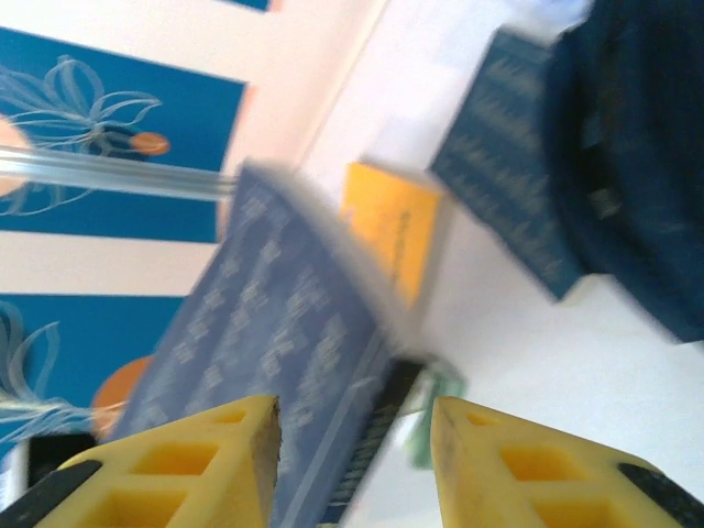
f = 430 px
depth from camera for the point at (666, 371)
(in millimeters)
216 millimeters
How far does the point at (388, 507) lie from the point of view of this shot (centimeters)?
45.5 centimeters
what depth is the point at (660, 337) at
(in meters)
0.219 meters
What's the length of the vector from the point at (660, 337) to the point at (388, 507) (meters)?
0.345 meters
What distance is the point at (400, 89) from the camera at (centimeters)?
47.9 centimeters
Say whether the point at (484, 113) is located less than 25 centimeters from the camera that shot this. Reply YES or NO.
NO
